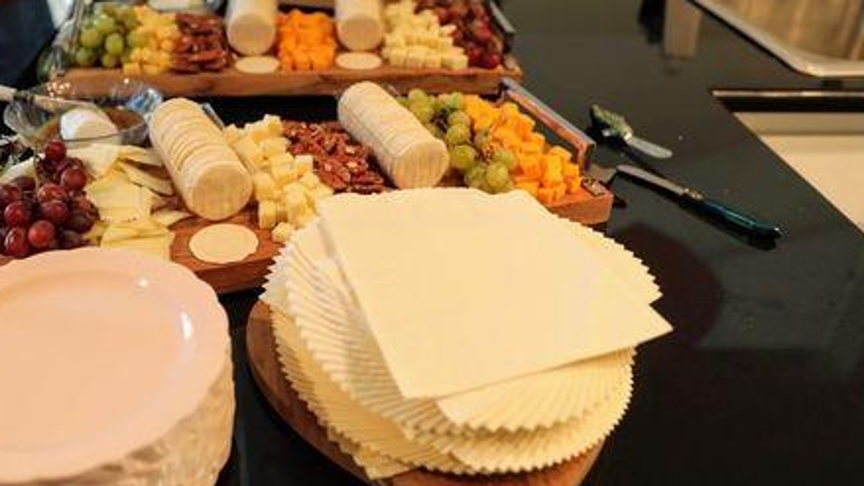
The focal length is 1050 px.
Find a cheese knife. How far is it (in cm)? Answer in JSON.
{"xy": [703, 203], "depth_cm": 83.9}
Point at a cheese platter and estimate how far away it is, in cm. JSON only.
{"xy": [268, 176], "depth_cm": 80.1}
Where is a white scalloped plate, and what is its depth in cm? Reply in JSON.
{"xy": [54, 366], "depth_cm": 56.3}
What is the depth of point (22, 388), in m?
0.55
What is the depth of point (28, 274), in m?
0.61
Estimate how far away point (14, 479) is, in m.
0.50
